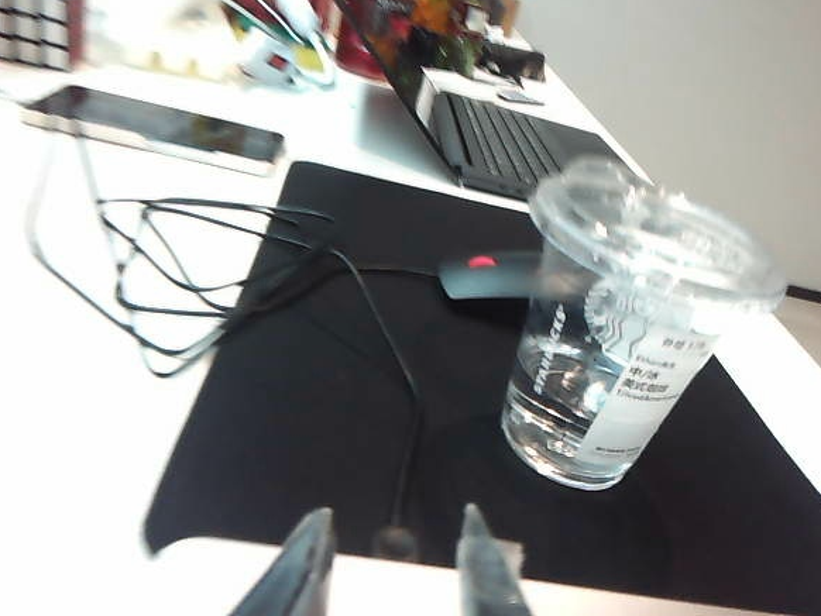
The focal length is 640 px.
- Given the phone and the mouse, which one is closer to the end-effector's fingertips? Return JSON.
- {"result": "mouse"}
- Quick check: if the gripper pushes 9 in straight ahead, do the fingertips stop short of the cup? Return JSON.
- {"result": false}
- Would the fingers be to the left of the cup in this picture? Return JSON.
- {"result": true}
- Against the phone, is the cup down or up in the picture? Return JSON.
- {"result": "down"}
